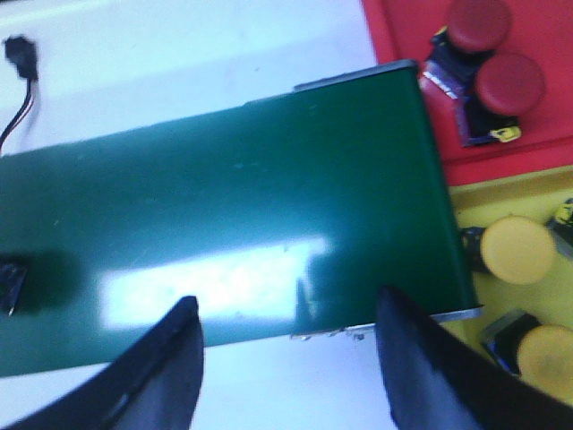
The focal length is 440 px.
where is the black connector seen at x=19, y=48 relative to the camera? answer as x, y, z in cm, using x right, y down, z forward.
(-22.3, -13.1, 37.5)
where is the yellow button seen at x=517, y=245 relative to the camera? answer as x, y, z in cm, using x right, y down, z forward.
(12.8, 2.2, 24.3)
